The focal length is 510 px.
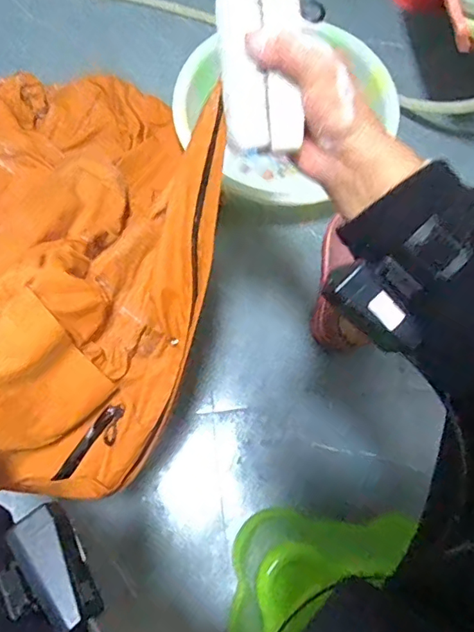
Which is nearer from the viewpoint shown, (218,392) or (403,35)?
(218,392)

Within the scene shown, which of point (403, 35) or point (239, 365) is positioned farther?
point (403, 35)

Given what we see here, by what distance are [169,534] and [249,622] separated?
6.75 inches

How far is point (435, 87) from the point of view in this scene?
106.6 centimetres

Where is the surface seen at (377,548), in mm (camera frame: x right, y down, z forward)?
(183, 306, 706)

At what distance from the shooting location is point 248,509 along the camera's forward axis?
750 millimetres

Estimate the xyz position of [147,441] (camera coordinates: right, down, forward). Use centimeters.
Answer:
(-9.0, 12.4, 50.7)

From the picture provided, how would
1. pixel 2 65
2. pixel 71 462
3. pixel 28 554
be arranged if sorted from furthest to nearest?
pixel 2 65 > pixel 71 462 > pixel 28 554

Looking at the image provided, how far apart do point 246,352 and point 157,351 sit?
30.6cm

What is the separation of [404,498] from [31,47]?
1041mm

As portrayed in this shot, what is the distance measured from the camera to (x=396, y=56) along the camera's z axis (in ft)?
3.194

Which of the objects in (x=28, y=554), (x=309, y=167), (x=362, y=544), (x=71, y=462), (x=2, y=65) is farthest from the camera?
(x=2, y=65)

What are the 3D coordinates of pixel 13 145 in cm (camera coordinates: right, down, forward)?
(-38.4, -29.3, 82.6)

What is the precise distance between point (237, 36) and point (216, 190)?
11.5 centimetres

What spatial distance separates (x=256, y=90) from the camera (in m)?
0.332

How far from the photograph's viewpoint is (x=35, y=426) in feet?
1.520

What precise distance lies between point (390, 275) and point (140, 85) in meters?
0.817

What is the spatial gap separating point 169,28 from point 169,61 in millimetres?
65

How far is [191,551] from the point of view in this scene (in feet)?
2.379

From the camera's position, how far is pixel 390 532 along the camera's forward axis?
718 millimetres

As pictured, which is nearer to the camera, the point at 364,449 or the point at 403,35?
the point at 364,449

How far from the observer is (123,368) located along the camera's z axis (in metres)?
0.514

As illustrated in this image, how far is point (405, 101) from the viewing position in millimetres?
894
